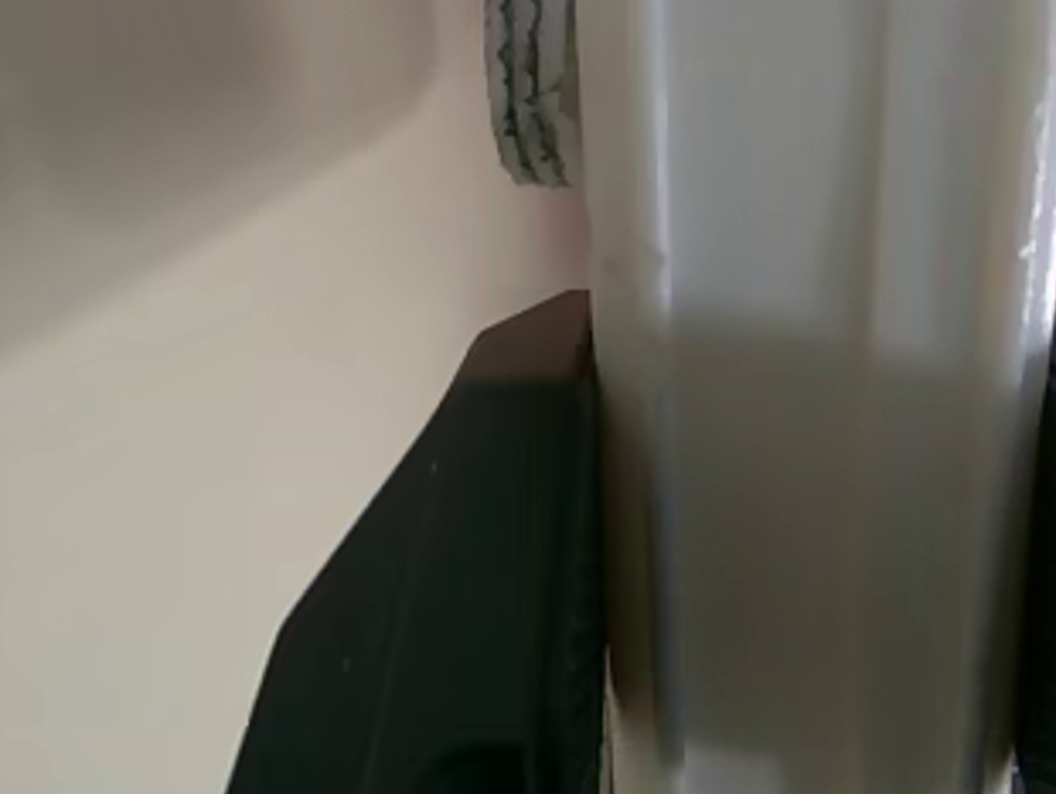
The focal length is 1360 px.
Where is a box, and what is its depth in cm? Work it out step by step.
Location: (826, 270)
Opposite edges: (600, 372), (1039, 388)
Span in the image = √((1039 - 600)² + (388 - 372)²) = 439 px
Real span ≈ 2.4 cm
Depth = focal length · real span / span in the image = 1360 · 2.4 / 439 = 7.4 cm
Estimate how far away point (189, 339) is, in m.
0.162
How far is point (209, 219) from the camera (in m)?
0.167
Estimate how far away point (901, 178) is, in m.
0.073
